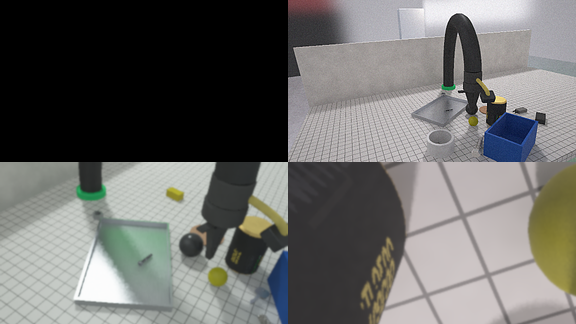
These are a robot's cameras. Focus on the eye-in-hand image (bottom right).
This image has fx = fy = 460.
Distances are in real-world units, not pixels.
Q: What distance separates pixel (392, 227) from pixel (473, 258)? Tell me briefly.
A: 3.7 centimetres
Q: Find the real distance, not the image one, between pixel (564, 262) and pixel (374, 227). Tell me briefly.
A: About 4.9 centimetres, straight-line.
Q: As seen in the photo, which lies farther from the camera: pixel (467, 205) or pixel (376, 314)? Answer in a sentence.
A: It's pixel (467, 205).
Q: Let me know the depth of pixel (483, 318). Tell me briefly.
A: 16.6 centimetres from the camera.
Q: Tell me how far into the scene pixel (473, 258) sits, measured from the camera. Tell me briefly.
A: Looks like 15.6 centimetres.
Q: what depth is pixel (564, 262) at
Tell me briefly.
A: 11.3 centimetres from the camera.
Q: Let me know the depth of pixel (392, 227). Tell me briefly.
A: 13.0 centimetres or so.
